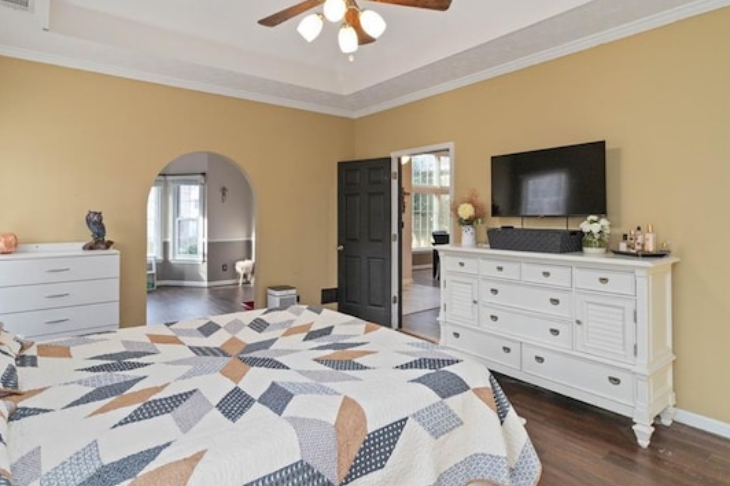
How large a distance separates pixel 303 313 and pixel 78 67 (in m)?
3.16

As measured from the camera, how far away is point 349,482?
1307 mm

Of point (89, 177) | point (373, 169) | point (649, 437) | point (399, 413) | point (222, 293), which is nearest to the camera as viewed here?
point (399, 413)

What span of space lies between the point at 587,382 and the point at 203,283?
260 inches

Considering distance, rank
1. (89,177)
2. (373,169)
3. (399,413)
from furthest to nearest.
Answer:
1. (373,169)
2. (89,177)
3. (399,413)

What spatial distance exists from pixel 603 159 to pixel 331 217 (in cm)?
323

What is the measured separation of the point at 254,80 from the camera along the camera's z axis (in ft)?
14.1

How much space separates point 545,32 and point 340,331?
2711 millimetres

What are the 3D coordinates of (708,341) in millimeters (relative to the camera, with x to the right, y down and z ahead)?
(2200, 625, 2851)

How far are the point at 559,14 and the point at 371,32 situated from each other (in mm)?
1522

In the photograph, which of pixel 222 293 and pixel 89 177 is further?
pixel 222 293

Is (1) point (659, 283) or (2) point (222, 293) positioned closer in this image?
(1) point (659, 283)

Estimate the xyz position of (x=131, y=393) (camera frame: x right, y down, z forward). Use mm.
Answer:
(-825, 528, 1489)

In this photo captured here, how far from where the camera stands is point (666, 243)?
2996 millimetres

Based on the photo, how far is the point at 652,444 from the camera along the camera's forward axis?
266cm

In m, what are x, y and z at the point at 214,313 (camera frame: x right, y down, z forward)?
(-2.06, 0.96, 5.79)

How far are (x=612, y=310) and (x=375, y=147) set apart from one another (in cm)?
340

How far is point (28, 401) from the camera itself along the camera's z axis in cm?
140

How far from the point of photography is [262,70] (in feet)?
13.9

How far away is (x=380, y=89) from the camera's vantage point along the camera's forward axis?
4.67m

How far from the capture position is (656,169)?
3027 mm

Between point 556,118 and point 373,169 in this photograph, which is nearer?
point 556,118

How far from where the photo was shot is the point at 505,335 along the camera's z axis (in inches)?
133
